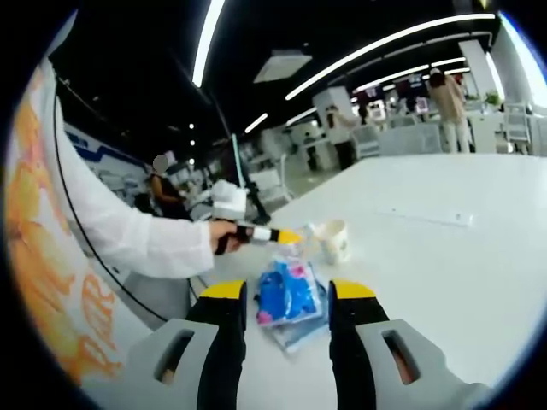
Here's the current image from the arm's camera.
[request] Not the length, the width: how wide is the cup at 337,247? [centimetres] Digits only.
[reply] 6
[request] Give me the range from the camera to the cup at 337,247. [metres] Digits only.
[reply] 0.34
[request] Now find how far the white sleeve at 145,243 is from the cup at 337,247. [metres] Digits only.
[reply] 0.36
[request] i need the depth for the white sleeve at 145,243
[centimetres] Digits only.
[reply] 24
